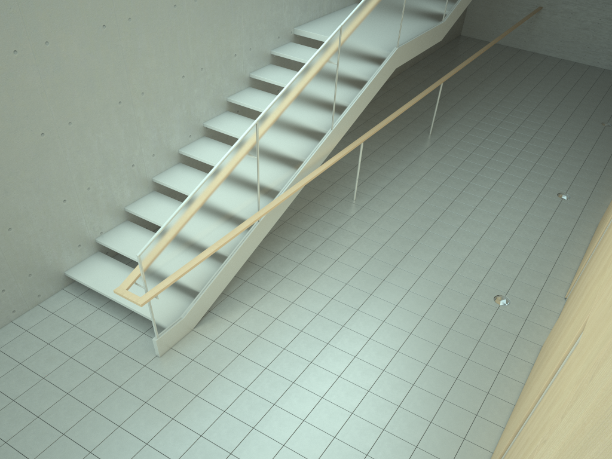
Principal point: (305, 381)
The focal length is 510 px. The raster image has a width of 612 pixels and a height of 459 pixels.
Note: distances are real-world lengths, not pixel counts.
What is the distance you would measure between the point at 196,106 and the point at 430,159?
151 inches

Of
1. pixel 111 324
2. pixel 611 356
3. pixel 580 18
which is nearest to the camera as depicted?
pixel 611 356

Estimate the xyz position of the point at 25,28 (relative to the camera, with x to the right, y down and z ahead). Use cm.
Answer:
(-226, -285, 410)

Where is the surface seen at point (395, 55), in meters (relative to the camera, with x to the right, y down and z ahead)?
(1.15, -4.15, 6.48)

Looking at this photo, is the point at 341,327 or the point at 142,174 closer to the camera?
the point at 341,327

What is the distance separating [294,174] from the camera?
5668mm

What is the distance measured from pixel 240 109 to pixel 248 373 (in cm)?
401

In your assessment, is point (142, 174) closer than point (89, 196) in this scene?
No

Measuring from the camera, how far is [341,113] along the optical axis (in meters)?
5.97

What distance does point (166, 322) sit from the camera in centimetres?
485

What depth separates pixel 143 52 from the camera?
202 inches

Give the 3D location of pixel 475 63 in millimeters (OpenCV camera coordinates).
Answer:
(3745, -7038, 11222)

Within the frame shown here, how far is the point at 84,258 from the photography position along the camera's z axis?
18.5ft

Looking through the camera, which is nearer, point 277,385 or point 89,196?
point 277,385

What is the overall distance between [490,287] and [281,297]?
97.7 inches

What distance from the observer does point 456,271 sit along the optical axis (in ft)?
20.2

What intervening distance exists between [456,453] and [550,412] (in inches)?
81.4

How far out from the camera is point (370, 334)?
5.35 metres

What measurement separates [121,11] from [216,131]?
6.28 feet

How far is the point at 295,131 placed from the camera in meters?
5.30

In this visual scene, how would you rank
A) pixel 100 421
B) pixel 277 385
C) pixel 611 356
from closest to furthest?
1. pixel 611 356
2. pixel 100 421
3. pixel 277 385

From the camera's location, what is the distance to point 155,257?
170 inches

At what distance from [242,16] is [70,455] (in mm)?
5433
